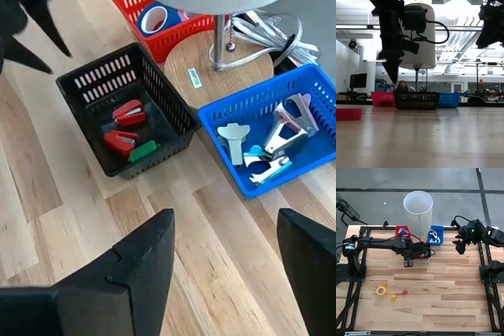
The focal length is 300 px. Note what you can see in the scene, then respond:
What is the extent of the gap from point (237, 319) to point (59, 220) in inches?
8.65

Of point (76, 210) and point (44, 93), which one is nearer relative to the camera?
point (76, 210)

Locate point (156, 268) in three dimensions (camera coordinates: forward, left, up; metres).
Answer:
(0.078, 0.003, -0.026)

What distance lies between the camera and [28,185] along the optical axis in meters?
0.381

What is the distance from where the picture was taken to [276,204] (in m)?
0.327

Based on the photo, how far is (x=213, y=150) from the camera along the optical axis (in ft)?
1.205

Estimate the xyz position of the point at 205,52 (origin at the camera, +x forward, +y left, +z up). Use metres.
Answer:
(0.393, -0.050, 0.151)

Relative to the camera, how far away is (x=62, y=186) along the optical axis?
14.76 inches

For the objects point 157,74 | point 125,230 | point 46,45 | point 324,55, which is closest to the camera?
point 125,230

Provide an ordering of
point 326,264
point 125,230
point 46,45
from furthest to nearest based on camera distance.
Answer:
1. point 46,45
2. point 125,230
3. point 326,264

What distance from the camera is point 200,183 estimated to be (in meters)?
0.351

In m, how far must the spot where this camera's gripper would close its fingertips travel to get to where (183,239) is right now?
0.227

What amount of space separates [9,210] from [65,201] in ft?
0.214

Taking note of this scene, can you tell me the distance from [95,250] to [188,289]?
107 mm

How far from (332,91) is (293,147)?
0.244 feet

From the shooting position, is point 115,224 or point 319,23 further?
point 319,23

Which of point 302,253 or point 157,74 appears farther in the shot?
point 157,74

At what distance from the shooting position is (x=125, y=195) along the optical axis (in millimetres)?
358

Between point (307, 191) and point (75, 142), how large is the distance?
29.0cm

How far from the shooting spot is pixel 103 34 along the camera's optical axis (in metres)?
0.479

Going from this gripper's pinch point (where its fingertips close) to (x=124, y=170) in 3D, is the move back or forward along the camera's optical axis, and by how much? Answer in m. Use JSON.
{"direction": "forward", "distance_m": 0.211}

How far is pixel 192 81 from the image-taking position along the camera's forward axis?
0.376 meters

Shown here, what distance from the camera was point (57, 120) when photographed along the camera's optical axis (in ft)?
1.372

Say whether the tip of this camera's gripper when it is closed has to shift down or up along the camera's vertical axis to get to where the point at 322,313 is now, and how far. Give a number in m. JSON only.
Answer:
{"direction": "down", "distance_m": 0.018}

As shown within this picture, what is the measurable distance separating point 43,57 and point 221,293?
0.416m

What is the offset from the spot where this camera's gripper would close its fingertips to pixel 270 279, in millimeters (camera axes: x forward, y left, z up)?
(189, -82, -95)

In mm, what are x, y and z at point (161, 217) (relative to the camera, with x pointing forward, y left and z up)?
(97, 2, -16)
